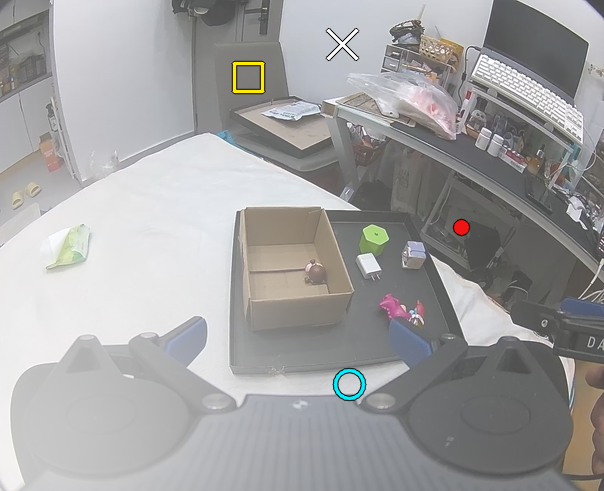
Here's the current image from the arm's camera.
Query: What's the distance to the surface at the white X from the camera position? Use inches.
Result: 33.6 in from the camera.
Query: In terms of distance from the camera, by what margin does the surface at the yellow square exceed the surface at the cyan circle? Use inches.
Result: I'd say 22.2 in.
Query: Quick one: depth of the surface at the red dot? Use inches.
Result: 34.9 in from the camera.
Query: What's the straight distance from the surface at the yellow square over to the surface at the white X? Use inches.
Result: It comes to 15.4 in.
